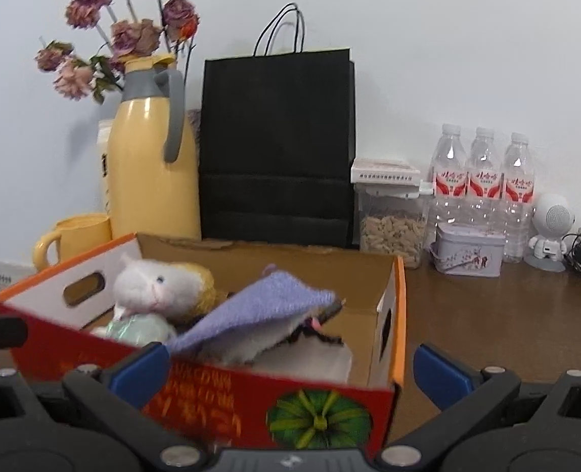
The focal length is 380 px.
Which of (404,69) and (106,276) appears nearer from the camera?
(106,276)

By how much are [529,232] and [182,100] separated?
23.47 inches

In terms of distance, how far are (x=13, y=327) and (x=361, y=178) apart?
439 millimetres

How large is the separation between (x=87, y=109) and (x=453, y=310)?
86.8 centimetres

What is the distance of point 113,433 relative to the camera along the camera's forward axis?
0.059m

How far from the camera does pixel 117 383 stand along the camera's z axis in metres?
0.090

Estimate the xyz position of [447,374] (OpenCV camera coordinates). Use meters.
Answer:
(0.048, 0.042, 0.103)

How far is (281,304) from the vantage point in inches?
7.83

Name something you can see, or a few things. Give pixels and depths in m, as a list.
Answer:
- nut jar (391, 221): 0.536 m
- cloth (262, 307): 0.200 m
- tin (469, 249): 0.508 m

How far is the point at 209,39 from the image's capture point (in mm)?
664

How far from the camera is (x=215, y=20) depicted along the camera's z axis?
651 mm

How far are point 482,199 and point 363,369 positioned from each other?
0.407 metres

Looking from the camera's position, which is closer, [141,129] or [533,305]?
[533,305]

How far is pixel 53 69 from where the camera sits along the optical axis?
0.592m

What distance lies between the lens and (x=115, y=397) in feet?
0.232

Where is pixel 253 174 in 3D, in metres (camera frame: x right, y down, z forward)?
(-0.059, -0.098, 0.596)

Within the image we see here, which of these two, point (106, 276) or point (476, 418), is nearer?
point (476, 418)

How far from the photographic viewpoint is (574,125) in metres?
0.527
